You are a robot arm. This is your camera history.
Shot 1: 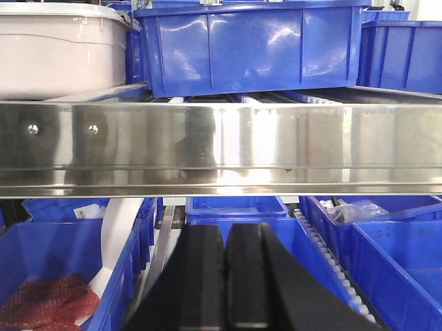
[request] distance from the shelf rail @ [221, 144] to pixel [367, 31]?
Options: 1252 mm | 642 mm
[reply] 642 mm
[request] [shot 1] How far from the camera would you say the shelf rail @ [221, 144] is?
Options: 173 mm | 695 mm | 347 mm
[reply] 347 mm
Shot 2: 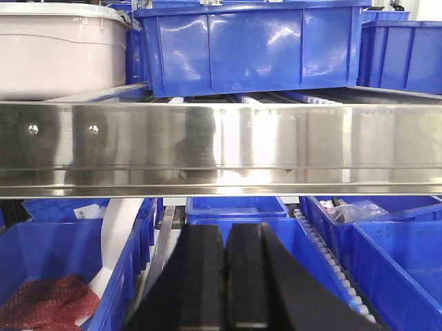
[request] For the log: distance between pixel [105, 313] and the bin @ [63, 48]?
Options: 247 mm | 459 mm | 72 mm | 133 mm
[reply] 459 mm
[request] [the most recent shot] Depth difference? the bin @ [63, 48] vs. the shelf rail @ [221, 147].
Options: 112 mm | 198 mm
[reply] 198 mm
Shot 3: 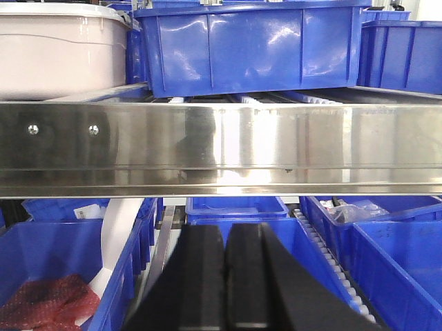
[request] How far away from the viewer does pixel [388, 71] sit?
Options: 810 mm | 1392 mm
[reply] 810 mm
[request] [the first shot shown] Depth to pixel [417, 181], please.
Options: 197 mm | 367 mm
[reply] 367 mm
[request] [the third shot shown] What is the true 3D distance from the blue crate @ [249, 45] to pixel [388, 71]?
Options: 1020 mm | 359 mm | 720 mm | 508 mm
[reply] 359 mm
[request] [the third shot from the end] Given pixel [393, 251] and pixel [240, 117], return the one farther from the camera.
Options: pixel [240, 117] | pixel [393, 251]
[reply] pixel [393, 251]
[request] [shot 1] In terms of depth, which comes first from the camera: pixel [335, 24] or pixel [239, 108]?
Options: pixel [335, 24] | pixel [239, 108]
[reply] pixel [239, 108]
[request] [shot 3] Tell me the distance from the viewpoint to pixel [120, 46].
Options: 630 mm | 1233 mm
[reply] 630 mm
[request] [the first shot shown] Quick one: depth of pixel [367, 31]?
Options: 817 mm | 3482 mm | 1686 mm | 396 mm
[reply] 817 mm
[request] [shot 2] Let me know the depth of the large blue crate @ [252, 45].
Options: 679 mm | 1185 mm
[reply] 679 mm
